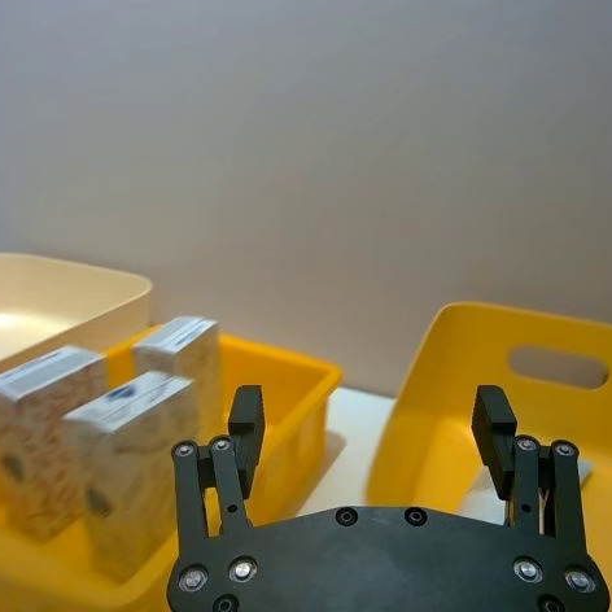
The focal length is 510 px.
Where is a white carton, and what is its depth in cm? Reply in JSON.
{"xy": [27, 398], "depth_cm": 27.5}
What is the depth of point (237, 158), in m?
0.480
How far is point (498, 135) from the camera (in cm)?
40.4
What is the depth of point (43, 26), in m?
0.504
